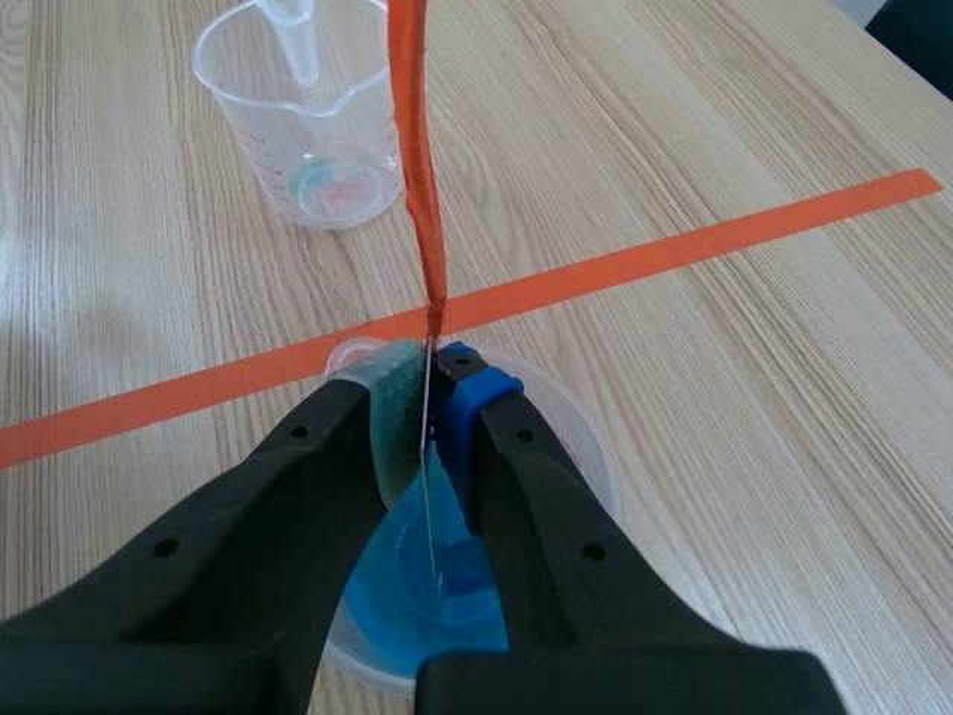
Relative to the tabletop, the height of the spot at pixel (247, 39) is 0.08 m.
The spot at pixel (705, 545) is 0.00 m above the tabletop.
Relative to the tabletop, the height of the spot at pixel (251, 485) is 0.16 m.
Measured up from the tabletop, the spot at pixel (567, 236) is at 0.00 m.
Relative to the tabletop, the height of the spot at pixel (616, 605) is 0.17 m.
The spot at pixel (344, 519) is 0.14 m above the tabletop.
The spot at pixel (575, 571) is 0.17 m above the tabletop.
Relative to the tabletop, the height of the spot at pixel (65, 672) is 0.19 m.
